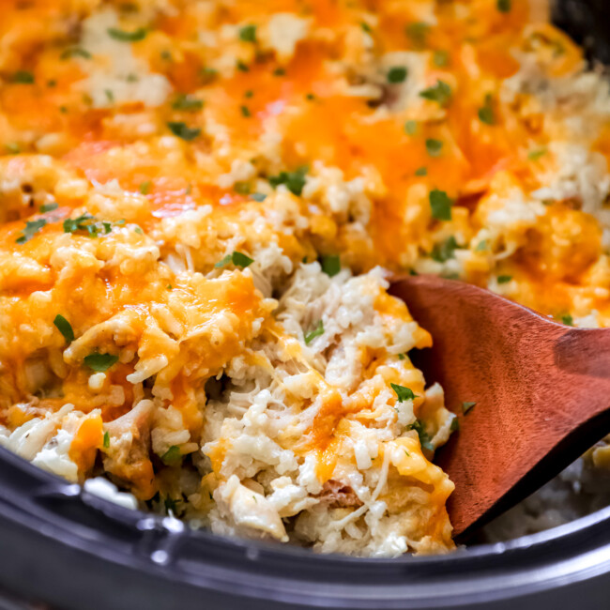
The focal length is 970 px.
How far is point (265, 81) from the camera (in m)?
0.326
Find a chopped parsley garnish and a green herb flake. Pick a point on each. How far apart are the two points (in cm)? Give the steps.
Chopped parsley garnish: pixel (87, 225), depth ≈ 27.0 cm
Green herb flake: pixel (127, 35), depth ≈ 32.6 cm
Offset in the image plane ≈ 6.9 cm
Depth offset = 32.6 - 27.0 = 5.6 cm
Total distance = sqrt(offset in the image plane^2 + depth offset^2) = sqrt(6.9^2 + 5.6^2) = 8.9 cm
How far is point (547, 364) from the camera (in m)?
0.263
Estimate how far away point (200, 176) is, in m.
0.294
